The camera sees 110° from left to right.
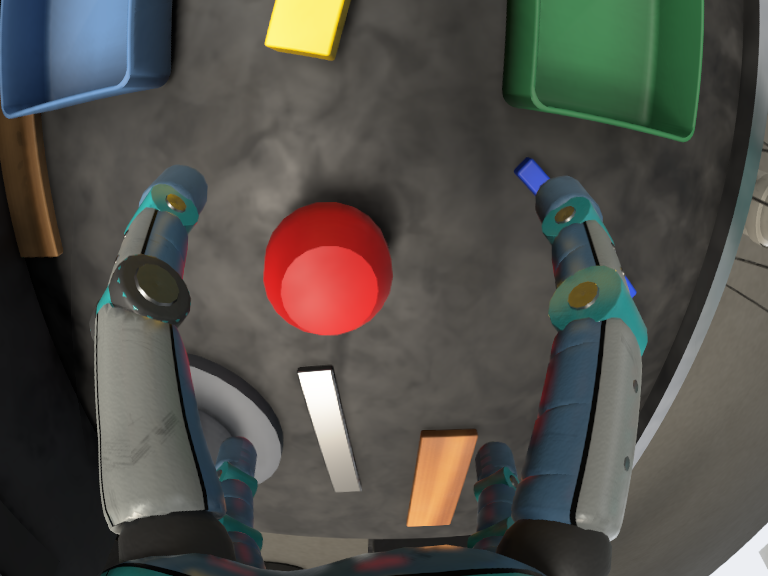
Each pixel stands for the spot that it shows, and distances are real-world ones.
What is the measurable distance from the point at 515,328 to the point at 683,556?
5.582 m

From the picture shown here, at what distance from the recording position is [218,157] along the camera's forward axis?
22.1cm

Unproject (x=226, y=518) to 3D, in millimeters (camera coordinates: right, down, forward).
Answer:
(-47, 69, 99)

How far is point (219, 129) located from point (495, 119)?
0.541 feet

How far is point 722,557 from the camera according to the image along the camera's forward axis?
12.134 feet

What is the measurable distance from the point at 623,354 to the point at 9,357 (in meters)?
0.380

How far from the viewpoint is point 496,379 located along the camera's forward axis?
0.999 feet

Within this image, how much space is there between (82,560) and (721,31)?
735mm

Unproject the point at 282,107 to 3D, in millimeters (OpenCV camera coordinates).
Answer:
(-59, -104, 209)

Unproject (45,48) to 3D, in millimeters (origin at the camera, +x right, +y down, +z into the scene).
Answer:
(-232, -164, 167)

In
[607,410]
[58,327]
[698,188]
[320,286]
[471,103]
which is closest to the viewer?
[607,410]

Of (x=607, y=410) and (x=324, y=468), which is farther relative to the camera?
(x=324, y=468)

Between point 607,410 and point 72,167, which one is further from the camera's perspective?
point 72,167

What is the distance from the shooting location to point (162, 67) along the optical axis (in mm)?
179

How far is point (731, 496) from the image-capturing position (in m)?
2.448

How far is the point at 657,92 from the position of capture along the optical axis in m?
0.192

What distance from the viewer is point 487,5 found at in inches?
7.21

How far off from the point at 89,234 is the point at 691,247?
1.533ft

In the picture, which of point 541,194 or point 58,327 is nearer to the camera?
point 541,194

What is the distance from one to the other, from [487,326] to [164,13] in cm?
29.6

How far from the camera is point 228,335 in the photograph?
280 mm

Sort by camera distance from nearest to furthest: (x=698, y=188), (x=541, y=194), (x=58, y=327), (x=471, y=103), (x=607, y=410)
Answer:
1. (x=607, y=410)
2. (x=541, y=194)
3. (x=471, y=103)
4. (x=698, y=188)
5. (x=58, y=327)

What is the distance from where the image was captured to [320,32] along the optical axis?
6.59 inches
